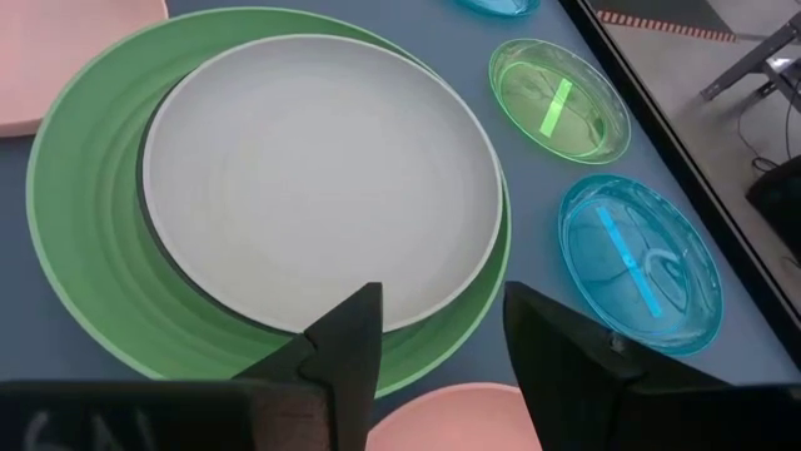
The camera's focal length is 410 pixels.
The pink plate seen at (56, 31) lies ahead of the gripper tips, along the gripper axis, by 20.0 centimetres.
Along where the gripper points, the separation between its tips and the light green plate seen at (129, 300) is 6.6 centimetres.
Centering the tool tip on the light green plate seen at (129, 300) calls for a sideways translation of 13.6 centimetres to the left.
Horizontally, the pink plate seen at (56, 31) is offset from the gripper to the left.
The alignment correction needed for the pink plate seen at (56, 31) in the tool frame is 23.9 centimetres to the left and 8.5 centimetres up.
